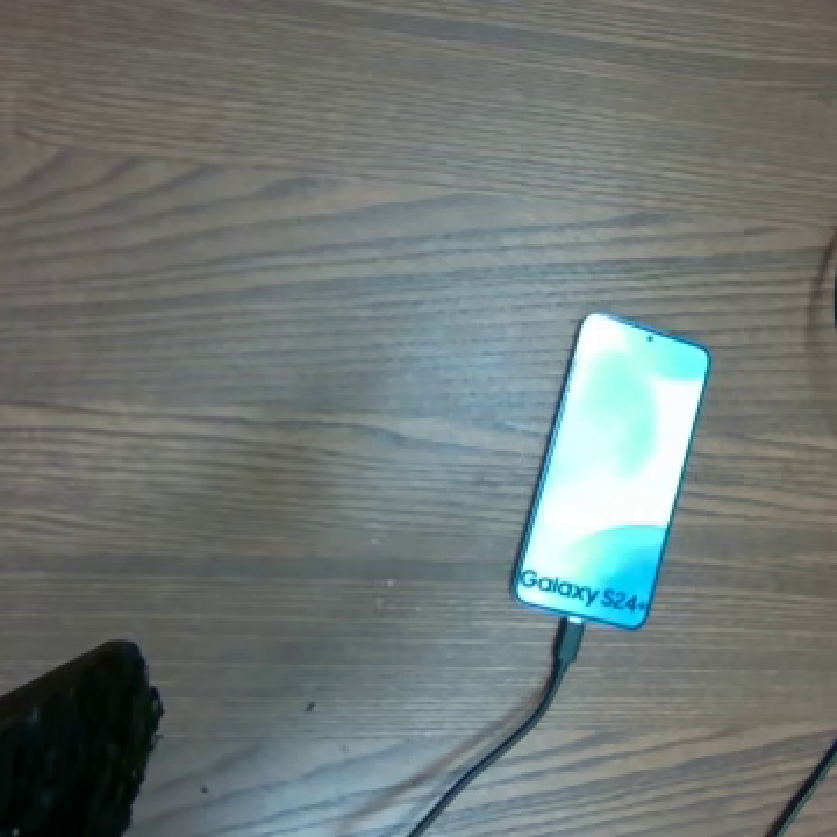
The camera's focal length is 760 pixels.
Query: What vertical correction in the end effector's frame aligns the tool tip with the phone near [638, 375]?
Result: You'd move 85mm down.
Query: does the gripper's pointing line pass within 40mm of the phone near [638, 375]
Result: no
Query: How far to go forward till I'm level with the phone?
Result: 304mm more.
